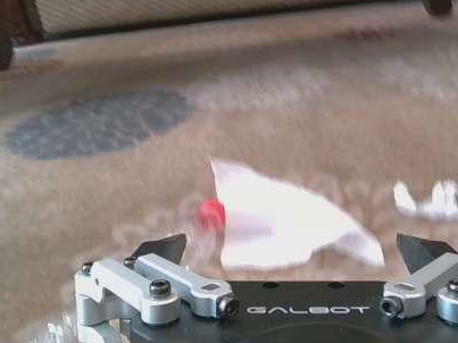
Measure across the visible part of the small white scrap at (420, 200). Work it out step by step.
Physical span: about 6.5 cm
Opposite edges: (395, 201), (456, 200)
Span in pixels = sqrt((456 - 395)^2 + (201 - 200)^2) = 61 px
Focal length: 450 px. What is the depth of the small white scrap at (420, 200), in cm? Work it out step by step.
Depth = focal length * physical span / span in pixels = 450 * 6.5 / 61 = 48.0 cm
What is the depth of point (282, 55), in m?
1.266
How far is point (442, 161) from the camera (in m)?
0.600
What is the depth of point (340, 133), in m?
0.718
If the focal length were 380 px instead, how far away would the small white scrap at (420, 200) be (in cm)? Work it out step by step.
Depth = focal length * physical span / span in pixels = 380 * 6.5 / 61 = 40.5 cm
